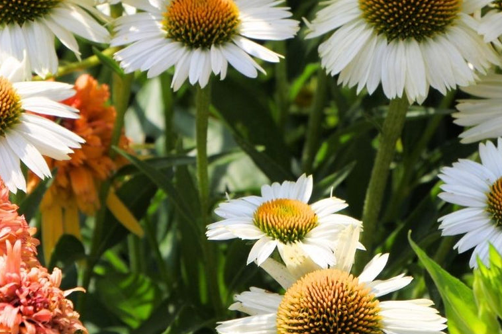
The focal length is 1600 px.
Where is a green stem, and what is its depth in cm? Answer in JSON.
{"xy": [381, 168], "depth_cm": 56.1}
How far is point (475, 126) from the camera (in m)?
0.57
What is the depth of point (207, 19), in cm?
55.3
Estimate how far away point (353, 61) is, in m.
0.56
